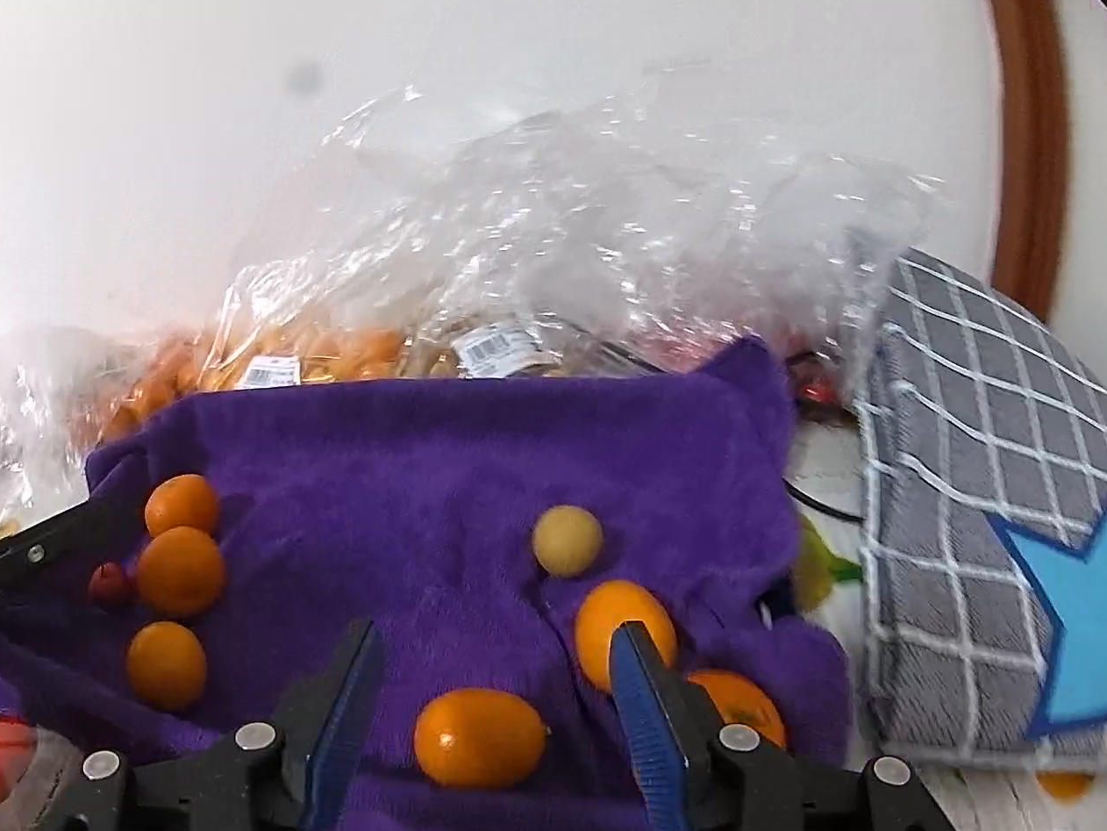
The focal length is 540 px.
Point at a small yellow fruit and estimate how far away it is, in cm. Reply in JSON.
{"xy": [567, 540], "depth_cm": 19.8}
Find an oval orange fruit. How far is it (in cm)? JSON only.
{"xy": [476, 738], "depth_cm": 13.4}
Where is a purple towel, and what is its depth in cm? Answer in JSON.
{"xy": [417, 460], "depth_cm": 27.7}
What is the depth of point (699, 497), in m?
0.224
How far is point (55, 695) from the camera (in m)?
0.144
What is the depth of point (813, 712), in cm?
11.9
